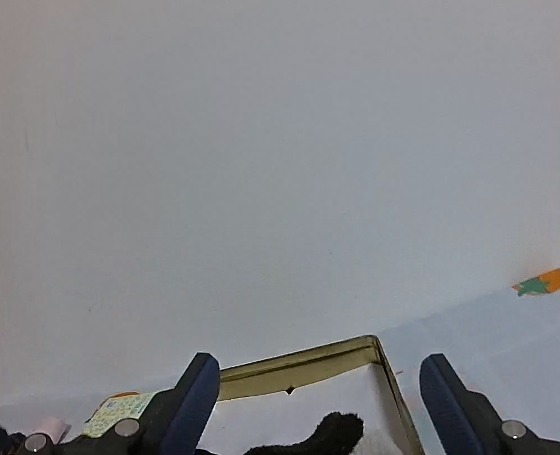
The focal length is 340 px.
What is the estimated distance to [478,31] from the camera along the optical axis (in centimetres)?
33.3

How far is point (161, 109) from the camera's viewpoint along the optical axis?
369mm

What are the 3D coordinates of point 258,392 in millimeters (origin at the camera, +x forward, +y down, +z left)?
(332, 172, 25)

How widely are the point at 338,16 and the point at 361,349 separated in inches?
14.37

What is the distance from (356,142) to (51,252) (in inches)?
17.15

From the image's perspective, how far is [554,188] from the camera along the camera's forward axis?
0.367 m

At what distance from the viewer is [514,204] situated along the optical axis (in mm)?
375

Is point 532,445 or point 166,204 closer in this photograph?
point 532,445

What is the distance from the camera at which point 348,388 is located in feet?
0.970

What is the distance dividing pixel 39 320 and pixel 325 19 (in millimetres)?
584

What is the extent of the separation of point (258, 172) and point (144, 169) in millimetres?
138

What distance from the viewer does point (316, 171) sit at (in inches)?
14.94

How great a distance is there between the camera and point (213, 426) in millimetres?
297

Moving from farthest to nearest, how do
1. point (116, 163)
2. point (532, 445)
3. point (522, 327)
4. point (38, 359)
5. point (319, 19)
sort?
point (38, 359) → point (116, 163) → point (319, 19) → point (522, 327) → point (532, 445)

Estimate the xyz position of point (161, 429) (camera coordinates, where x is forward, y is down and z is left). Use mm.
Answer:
(72, 49, 31)

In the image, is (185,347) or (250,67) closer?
(250,67)

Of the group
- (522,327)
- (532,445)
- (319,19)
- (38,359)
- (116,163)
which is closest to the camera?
(532,445)

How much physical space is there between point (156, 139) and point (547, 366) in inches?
18.69

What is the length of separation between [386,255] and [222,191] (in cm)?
20.6

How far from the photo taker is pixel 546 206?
0.372m

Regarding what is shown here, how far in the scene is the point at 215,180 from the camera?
38.6 cm

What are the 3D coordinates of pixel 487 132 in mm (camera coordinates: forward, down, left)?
(361, -126, -252)

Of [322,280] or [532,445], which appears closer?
[532,445]
